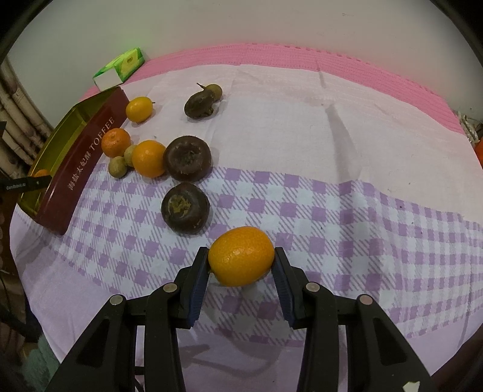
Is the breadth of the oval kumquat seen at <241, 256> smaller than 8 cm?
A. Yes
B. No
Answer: A
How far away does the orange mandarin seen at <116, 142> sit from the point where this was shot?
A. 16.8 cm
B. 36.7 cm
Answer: A
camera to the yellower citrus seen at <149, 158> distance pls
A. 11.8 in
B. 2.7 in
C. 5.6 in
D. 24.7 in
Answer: C
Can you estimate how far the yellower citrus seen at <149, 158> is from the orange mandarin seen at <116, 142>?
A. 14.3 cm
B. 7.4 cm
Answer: B
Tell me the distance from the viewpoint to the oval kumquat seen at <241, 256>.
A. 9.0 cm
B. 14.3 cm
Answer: A
